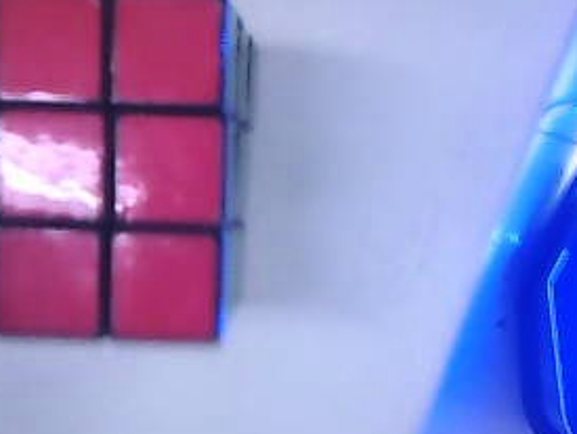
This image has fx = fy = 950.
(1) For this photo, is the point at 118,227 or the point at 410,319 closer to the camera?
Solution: the point at 118,227
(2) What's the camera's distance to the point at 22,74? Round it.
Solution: 6 inches
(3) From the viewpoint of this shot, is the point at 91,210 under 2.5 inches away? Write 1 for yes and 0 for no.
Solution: 0
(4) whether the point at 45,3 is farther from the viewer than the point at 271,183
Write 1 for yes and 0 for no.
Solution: 0
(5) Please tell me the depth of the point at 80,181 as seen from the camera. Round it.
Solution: 6 inches
